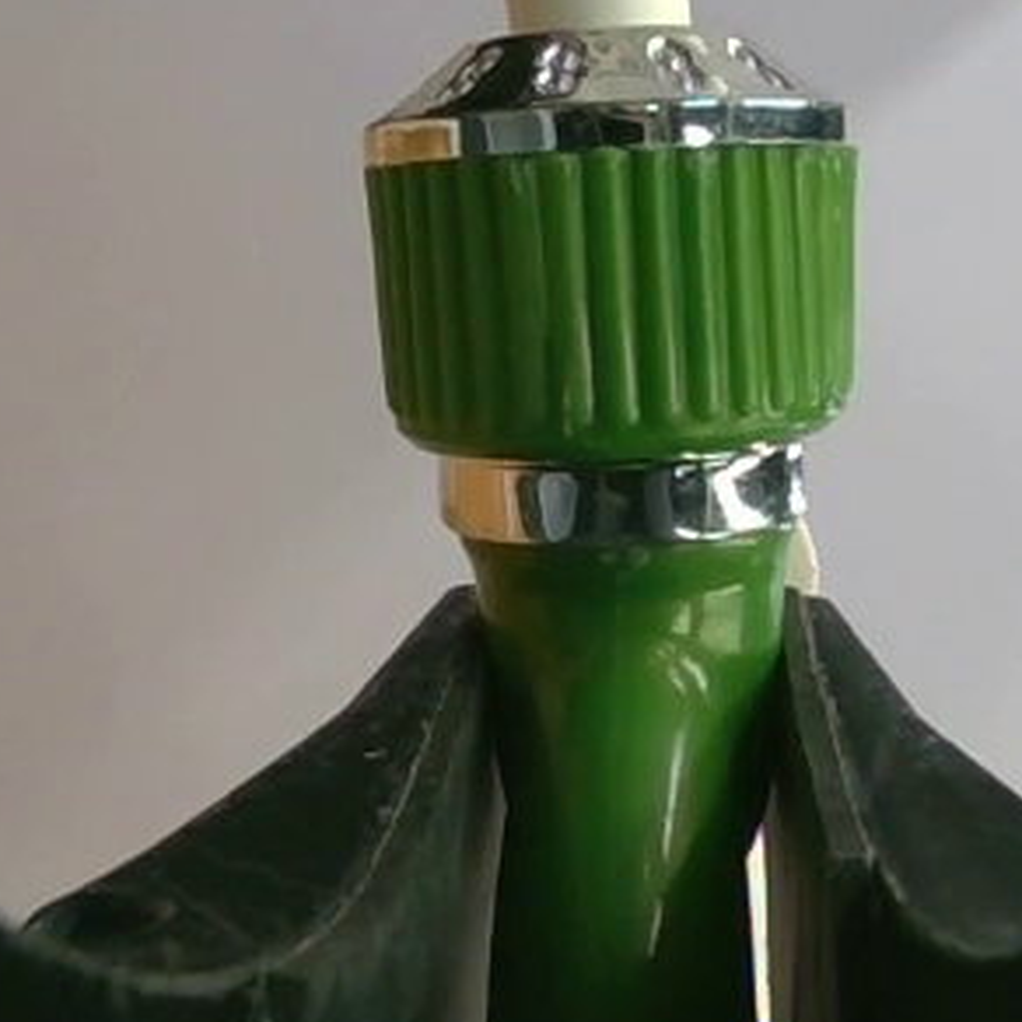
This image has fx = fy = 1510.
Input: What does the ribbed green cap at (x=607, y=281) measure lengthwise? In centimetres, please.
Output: 3.6
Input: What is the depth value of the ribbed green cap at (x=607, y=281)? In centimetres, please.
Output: 10.4
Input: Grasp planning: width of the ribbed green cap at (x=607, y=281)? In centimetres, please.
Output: 2.2
